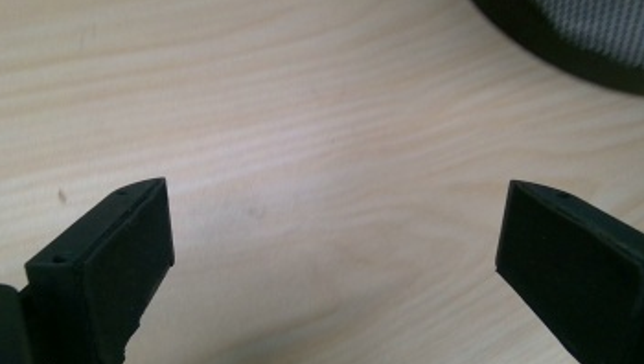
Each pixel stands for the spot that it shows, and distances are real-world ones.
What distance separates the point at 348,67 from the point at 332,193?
0.068 meters

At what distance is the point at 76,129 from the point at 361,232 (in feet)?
0.396

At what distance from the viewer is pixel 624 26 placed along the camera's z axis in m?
0.194

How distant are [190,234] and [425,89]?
126 mm

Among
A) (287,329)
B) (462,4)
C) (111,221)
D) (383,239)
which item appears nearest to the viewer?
(111,221)

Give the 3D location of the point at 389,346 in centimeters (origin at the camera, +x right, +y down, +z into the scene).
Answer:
(2.3, 5.6, 13.6)

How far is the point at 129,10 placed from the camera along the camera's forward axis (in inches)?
7.41

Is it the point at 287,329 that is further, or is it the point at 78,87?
the point at 78,87

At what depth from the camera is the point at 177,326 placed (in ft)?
0.422

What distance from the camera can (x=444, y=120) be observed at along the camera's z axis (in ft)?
0.607

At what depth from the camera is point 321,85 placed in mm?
183

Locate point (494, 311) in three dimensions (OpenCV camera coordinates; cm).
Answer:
(6.2, 4.7, 14.8)

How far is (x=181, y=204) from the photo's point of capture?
147 mm

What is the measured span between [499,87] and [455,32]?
0.039 m

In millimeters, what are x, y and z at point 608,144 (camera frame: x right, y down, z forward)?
(134, -18, 193)

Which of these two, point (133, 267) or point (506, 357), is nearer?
point (133, 267)

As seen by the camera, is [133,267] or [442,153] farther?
[442,153]

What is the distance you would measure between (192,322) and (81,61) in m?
0.125

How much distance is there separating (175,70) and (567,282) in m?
0.164

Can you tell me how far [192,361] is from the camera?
0.409 ft

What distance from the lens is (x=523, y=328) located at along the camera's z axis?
14.6 centimetres

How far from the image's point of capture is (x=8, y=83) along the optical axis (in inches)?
6.29

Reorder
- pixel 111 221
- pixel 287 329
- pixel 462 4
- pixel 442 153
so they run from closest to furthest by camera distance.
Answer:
pixel 111 221 < pixel 287 329 < pixel 442 153 < pixel 462 4
